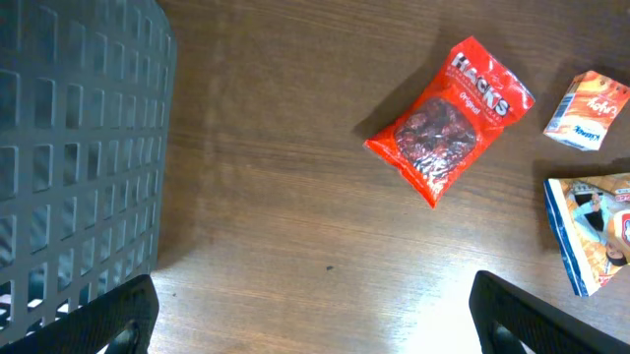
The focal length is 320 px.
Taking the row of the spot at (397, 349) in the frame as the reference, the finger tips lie above it.
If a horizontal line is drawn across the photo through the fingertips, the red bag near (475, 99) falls above it.
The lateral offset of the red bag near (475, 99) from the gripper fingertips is 0.177 metres right.
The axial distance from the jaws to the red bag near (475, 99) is 0.283 metres.
